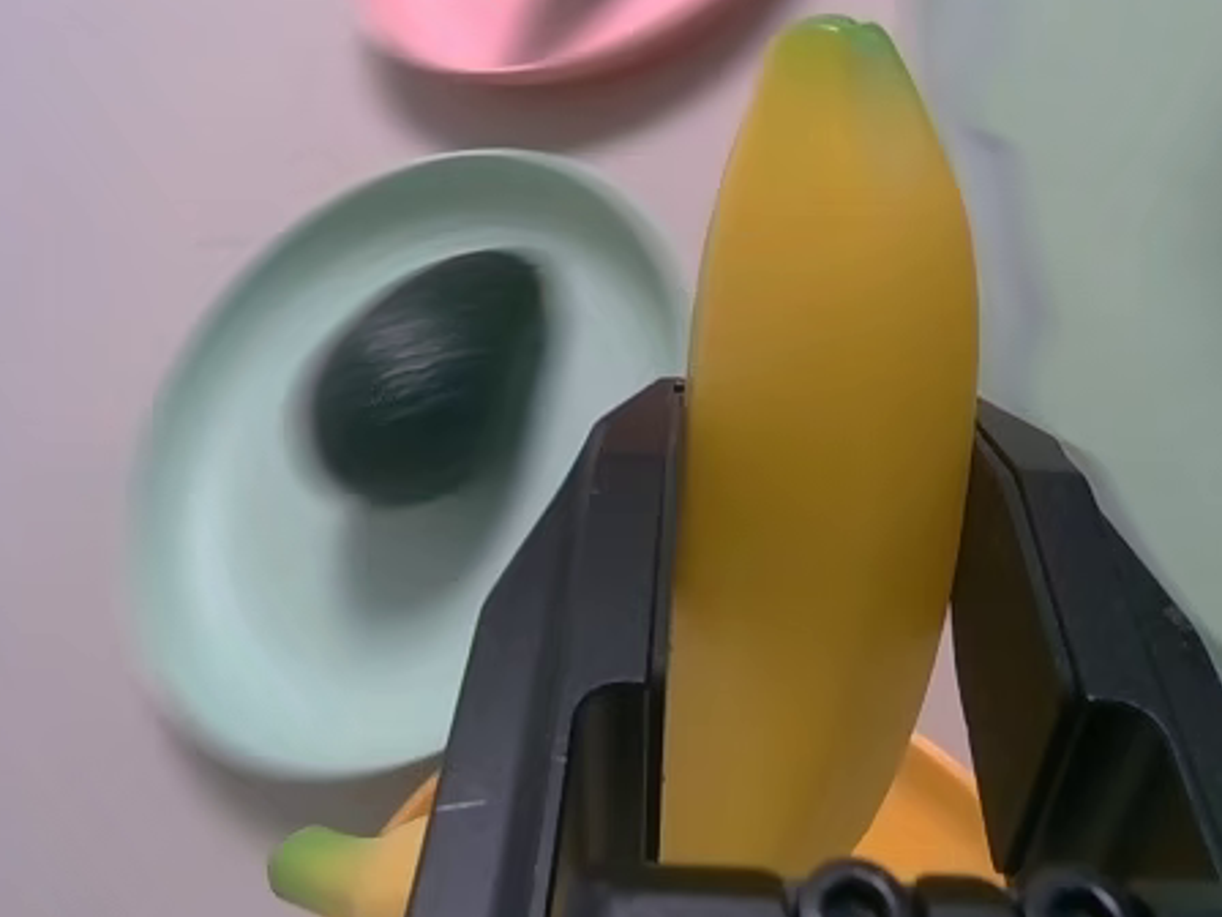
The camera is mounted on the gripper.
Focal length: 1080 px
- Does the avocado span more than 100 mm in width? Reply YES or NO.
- NO
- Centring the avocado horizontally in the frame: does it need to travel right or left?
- Right
